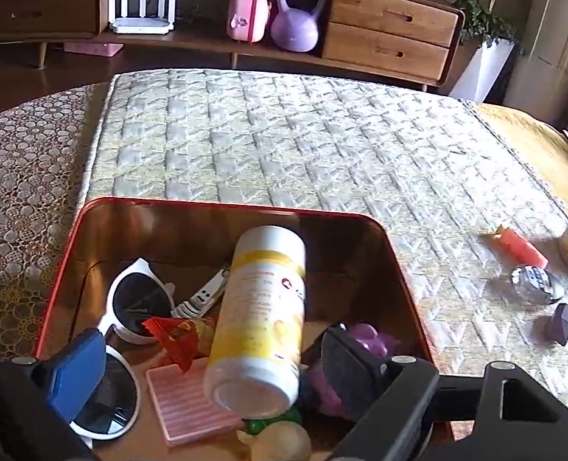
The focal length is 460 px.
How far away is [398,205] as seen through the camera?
16.04 inches

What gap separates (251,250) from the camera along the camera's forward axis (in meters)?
0.255

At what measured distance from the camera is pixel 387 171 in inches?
17.61

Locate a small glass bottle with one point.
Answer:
(536,284)

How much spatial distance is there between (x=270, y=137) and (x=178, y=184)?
0.126m

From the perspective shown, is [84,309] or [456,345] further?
[456,345]

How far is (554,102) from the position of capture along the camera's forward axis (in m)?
1.627

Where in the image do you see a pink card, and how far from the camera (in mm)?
(189, 406), 208 mm

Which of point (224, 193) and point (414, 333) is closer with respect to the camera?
point (414, 333)

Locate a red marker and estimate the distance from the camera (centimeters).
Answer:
(518, 245), 37.9 centimeters

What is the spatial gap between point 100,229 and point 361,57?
5.085ft

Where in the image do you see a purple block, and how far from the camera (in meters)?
[562,324], 0.307 meters

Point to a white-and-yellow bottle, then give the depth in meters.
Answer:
(262, 315), 0.216 meters

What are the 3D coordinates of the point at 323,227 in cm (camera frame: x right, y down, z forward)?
(2.4, -0.2, 27.9)

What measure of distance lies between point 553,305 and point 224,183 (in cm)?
30.9

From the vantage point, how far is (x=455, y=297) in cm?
33.0

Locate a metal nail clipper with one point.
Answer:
(204, 297)

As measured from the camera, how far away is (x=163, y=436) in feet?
0.667

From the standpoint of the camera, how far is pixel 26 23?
1.383 metres

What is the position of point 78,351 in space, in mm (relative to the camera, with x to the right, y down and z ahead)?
(-53, 32, 108)

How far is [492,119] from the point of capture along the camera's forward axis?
24.91 inches

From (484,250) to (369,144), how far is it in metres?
0.171

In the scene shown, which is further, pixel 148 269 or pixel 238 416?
pixel 148 269
